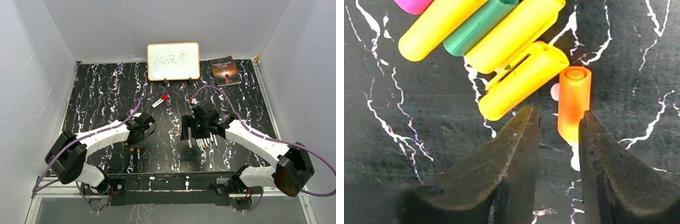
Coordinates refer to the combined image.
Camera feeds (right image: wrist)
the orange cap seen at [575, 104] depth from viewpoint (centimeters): 15.6
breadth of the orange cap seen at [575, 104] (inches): 0.5
